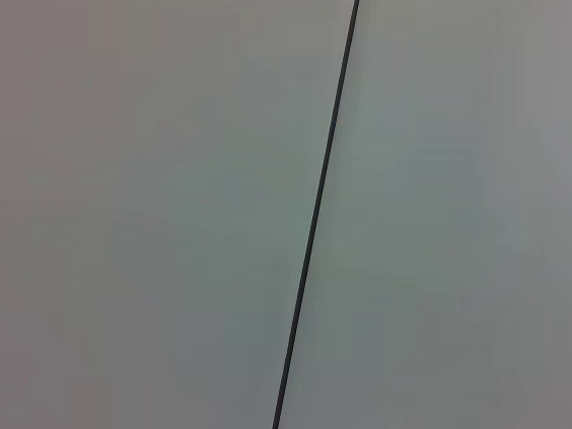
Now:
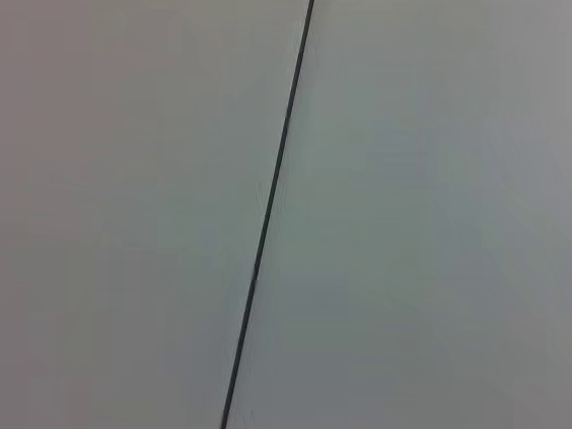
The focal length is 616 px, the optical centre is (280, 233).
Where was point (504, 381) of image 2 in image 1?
out of view
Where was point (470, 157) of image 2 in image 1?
[542, 121]
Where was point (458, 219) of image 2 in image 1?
[530, 188]
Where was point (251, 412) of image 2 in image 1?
[307, 393]
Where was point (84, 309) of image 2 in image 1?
[134, 285]
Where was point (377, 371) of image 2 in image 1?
[443, 352]
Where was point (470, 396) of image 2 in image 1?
[545, 378]
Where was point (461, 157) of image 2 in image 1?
[533, 121]
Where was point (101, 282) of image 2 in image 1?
[151, 257]
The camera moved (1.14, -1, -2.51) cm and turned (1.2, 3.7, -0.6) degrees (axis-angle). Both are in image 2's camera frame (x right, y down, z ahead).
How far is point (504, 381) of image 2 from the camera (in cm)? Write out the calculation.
Match in image 1: out of view, so can't triangulate
Depth ~ 44.7 cm
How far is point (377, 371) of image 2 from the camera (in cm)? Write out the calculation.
Match in image 1: (443, 352)
Lens distortion: small
With the camera's turn undone = (443, 352) rotated by (-1.2, -3.7, 0.6) degrees = (400, 365)
Parallax in x = 400 - 377 = 23 px
Pixels from centre = 400 - 280 = 120 px
Depth = (focal length * move right - pixels from centre * move ahead) / parallax = (616 * 1.14 - 120 * (-2.51)) / 23 = (702.24 - (-301.2)) / 23 = 1003.44 / 23 = 43.6 cm
